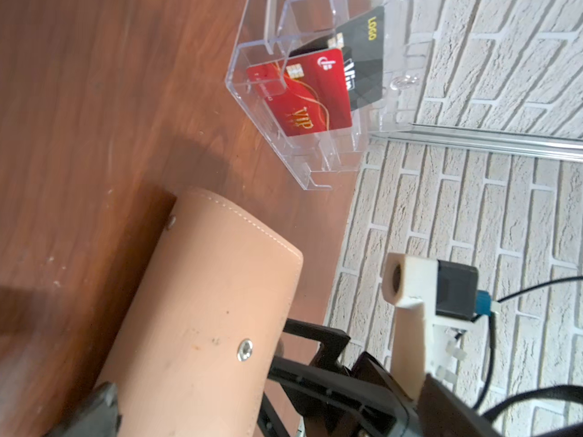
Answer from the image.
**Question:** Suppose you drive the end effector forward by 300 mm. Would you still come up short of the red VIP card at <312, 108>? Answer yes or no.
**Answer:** no

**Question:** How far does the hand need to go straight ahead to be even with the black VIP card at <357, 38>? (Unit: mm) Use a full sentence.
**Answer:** The fingertips would draw even with the black VIP card at <357, 38> after a forward move of 132 mm.

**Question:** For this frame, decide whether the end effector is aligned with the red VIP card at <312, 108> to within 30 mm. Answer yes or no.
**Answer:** no

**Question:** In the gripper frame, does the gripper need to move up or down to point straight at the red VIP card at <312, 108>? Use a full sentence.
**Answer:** In the gripper's own frame, the vertical direction toward the red VIP card at <312, 108> is up.

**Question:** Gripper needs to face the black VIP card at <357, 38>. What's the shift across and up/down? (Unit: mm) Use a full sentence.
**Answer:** Depth aside, aligning with the black VIP card at <357, 38> needs a move of 49 mm to the right and 95 mm up.

